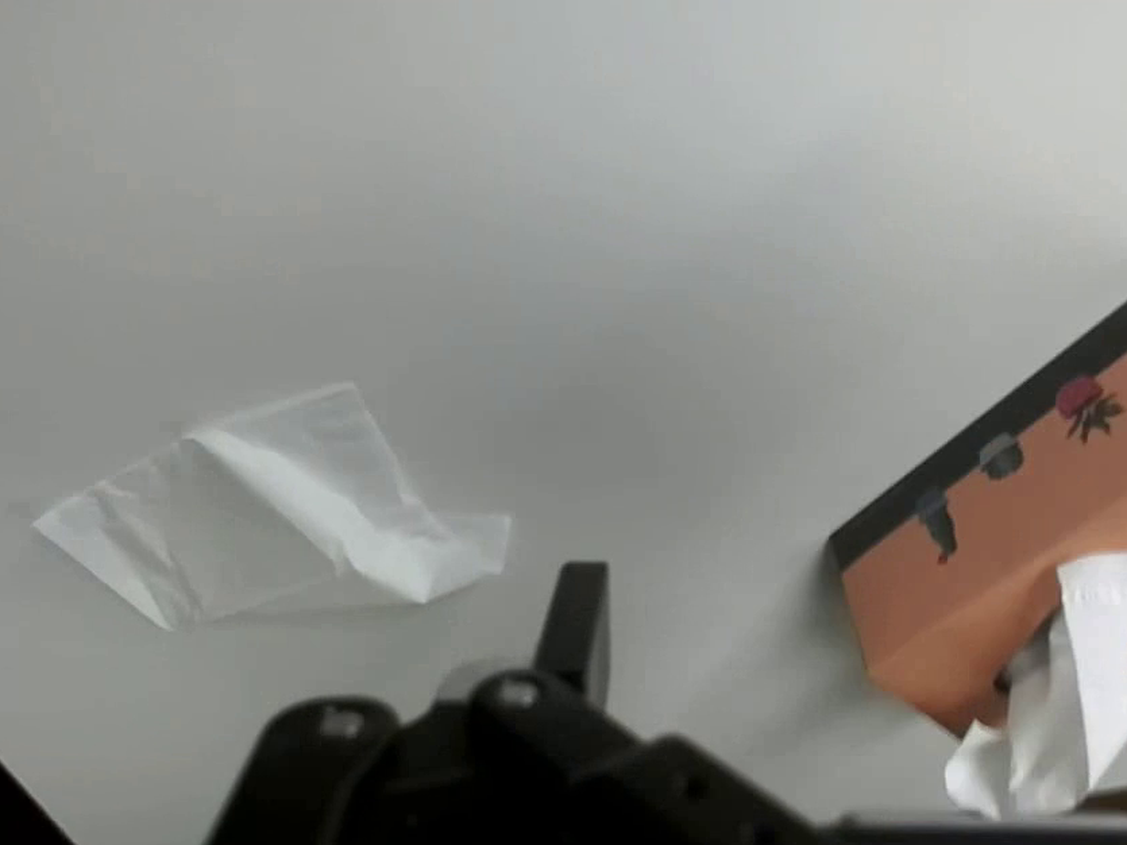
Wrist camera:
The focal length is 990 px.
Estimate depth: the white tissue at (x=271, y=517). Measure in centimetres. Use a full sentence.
In camera coordinates, the white tissue at (x=271, y=517) has a depth of 56.9 centimetres.
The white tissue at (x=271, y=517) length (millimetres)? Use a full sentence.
A ruler laid along the white tissue at (x=271, y=517) would read about 219 millimetres.
